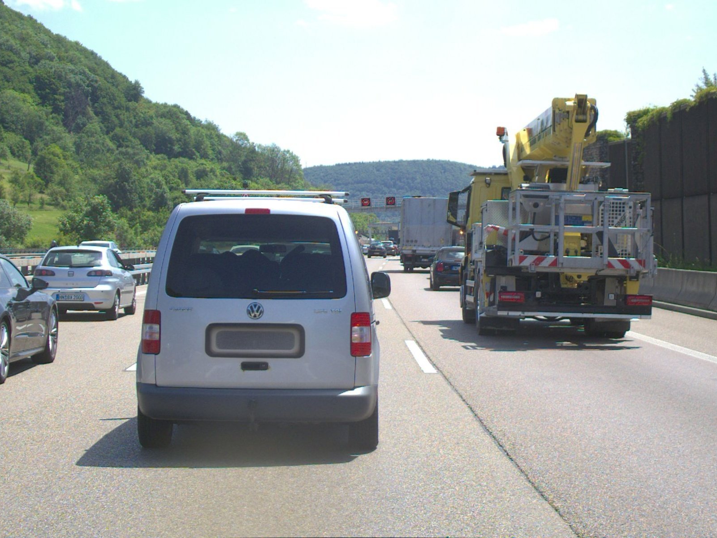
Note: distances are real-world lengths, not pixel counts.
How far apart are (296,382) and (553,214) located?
14.4m

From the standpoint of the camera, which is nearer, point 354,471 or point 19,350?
point 354,471

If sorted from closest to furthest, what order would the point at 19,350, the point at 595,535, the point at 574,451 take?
the point at 595,535, the point at 574,451, the point at 19,350

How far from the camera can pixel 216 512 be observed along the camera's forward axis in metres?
8.60

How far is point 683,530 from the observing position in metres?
8.16

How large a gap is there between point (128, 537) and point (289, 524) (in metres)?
0.85

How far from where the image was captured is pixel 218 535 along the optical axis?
7.96 m

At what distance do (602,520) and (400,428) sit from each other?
408 cm

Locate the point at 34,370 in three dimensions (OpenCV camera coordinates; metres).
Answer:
(-3.78, 1.17, 17.89)

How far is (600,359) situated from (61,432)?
971cm

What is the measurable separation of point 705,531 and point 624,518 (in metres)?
0.46

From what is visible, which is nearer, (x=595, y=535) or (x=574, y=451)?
(x=595, y=535)

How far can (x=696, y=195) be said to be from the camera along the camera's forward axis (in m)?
47.0

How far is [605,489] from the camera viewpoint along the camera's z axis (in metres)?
9.46

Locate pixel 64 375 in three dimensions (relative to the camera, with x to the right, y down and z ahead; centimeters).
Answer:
(-331, 118, 1728)

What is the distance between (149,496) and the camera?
910 cm

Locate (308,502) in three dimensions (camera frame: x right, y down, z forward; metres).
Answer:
(-0.29, 1.35, 8.95)

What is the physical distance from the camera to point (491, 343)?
22960 mm

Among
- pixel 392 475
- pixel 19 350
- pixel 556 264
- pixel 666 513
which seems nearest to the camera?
pixel 666 513

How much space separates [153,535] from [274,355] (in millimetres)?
2394

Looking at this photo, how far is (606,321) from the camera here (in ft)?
81.6

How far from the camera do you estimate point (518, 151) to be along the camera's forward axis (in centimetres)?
2885

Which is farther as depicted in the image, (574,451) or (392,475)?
(574,451)
